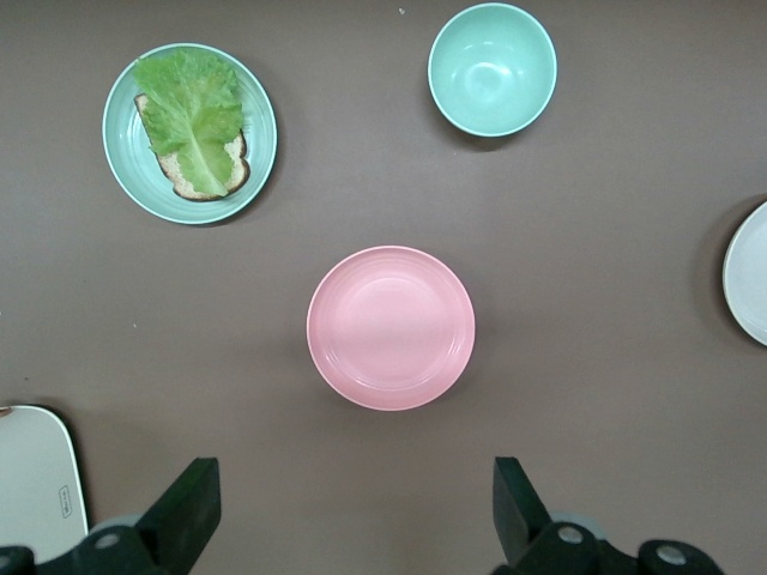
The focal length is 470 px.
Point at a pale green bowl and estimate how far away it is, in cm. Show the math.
Pixel: (494, 56)
Edge pixels: (428, 69), (556, 69)
Size in the image = 556 - 428 = 128 px
Actual size ≈ 13.4 cm
Depth = focal length * actual size / size in the image = 470 * 13.4 / 128 = 49.2 cm
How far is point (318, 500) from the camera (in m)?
0.601
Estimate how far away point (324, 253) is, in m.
0.562
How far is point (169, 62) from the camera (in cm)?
51.0
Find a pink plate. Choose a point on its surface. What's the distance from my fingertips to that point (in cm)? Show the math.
Where the fingertips would meet: at (358, 468), depth ≈ 16.4 cm
Pink plate: at (390, 322), depth ≈ 57.0 cm
Ahead = object depth - fingertip depth = 57.0 - 16.4 = 40.6 cm
Right of the fingertips ≈ 1.4 cm
Down from the fingertips ≈ -2.5 cm
Distance = sqrt(ahead^2 + right^2 + down^2) = sqrt(40.6^2 + 1.4^2 + (-2.5)^2) = 40.7 cm
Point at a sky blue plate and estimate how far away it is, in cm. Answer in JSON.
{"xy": [132, 161], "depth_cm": 53.9}
